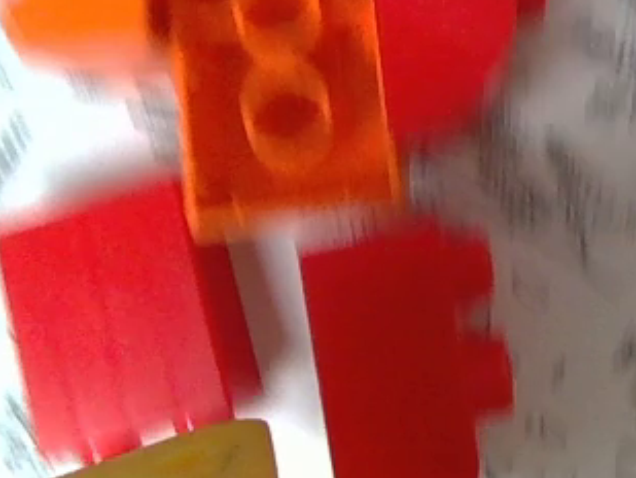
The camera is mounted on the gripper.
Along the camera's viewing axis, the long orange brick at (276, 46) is 11.7 cm out.
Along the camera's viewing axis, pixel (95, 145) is 15.0 cm out.
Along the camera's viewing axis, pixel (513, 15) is 10.3 cm out.
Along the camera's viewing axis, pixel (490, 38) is 10.3 cm out.
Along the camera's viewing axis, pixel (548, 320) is 13.1 cm out.
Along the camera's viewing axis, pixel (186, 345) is 13.0 cm out.
